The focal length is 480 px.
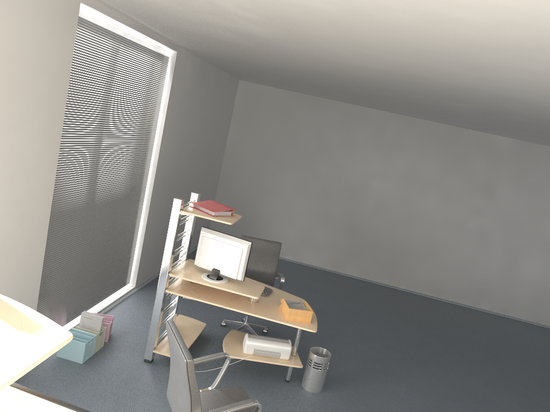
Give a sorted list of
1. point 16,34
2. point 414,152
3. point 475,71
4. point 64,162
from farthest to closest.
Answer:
point 414,152 → point 64,162 → point 475,71 → point 16,34

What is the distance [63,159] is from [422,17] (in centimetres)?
298

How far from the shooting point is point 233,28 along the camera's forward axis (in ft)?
11.6

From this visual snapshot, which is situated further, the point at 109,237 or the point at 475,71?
the point at 109,237

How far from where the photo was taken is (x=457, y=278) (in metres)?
8.35

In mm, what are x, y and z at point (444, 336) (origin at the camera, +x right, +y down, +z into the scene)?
(2399, 1845, 6721)

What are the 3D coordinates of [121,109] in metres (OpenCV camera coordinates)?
(-1.49, -0.94, 4.62)

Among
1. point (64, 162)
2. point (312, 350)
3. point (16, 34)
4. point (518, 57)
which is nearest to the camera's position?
point (518, 57)

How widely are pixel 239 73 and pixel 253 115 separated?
4.77 ft

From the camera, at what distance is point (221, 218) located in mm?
4167

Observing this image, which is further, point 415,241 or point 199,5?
point 415,241

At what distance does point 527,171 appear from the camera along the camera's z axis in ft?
26.1

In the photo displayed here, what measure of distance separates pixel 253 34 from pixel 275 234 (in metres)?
5.48

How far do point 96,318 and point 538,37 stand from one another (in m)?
4.03

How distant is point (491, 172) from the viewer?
26.4 feet

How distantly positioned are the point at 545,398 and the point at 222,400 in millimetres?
4274

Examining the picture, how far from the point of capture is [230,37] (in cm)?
396

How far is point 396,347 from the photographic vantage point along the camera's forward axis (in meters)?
5.96

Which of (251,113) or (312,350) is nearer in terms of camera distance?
(312,350)

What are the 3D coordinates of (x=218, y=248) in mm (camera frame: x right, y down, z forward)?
(-510, 388, 4332)

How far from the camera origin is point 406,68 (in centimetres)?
358

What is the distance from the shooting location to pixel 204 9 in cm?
308

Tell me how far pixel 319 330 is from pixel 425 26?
4.40m
